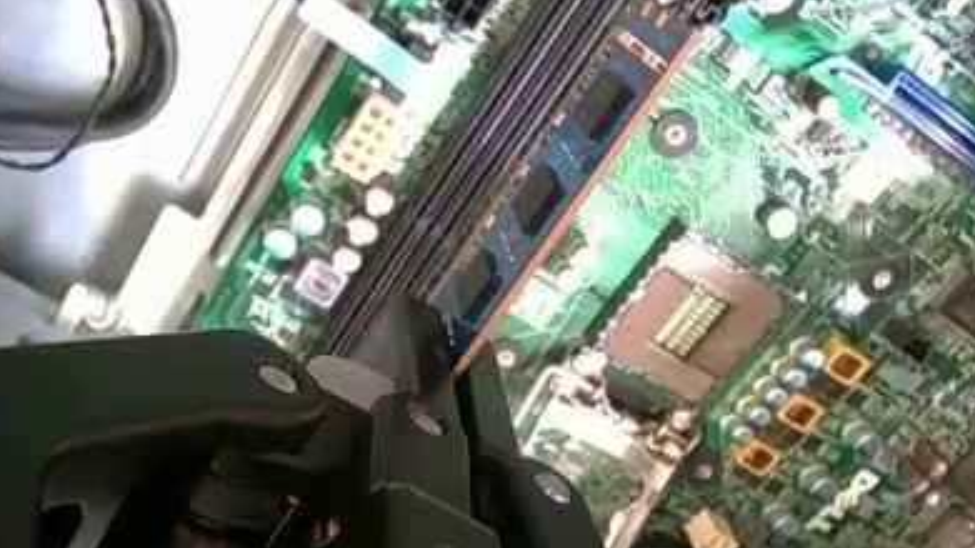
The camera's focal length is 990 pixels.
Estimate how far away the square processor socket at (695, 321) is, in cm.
27.3
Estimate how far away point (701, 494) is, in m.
0.306
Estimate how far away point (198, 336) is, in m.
0.110
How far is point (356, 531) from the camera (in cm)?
9.9
